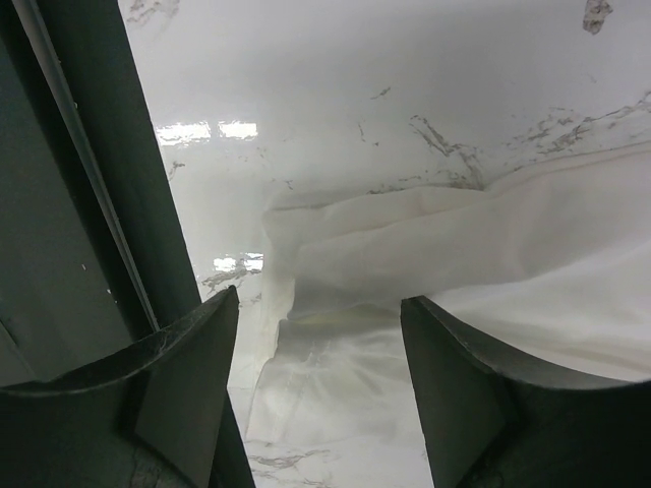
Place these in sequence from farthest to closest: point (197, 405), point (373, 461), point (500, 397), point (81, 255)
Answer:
point (373, 461) > point (81, 255) > point (197, 405) > point (500, 397)

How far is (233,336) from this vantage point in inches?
5.63

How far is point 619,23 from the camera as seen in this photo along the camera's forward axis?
0.368 ft

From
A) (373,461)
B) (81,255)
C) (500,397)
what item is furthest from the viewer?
(373,461)

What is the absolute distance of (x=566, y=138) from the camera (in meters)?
0.130

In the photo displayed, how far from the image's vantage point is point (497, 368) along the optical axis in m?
0.077

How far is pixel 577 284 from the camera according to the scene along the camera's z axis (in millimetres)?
159

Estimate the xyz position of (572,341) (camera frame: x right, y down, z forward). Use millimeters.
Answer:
(111, 43, 176)

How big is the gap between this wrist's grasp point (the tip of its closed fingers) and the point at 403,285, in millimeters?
35

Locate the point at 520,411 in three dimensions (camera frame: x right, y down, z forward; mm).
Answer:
(30, 26, 60)

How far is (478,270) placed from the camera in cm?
16.0

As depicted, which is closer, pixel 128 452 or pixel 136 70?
pixel 128 452

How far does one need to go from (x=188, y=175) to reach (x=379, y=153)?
7.1cm

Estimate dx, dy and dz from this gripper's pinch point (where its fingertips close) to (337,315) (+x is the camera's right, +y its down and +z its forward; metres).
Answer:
(0.008, 0.009, 0.018)

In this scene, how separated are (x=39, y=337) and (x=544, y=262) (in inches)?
9.27

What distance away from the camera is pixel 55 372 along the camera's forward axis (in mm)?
210

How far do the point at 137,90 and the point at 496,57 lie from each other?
116mm

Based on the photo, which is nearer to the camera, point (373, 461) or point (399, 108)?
point (399, 108)

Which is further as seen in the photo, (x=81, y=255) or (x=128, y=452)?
(x=81, y=255)

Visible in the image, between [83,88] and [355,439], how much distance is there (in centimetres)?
21.7

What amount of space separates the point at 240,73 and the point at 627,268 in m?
0.160

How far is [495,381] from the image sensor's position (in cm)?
7.0

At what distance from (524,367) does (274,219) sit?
0.103 meters

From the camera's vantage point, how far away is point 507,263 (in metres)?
0.157

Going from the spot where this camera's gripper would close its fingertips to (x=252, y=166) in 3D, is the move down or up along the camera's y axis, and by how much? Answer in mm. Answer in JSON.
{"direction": "up", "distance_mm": 49}

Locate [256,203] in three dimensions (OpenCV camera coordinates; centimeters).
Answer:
(-2.5, -1.6, 15.2)

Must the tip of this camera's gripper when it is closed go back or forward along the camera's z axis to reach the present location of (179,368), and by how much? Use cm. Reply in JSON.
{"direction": "back", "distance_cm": 5.9}
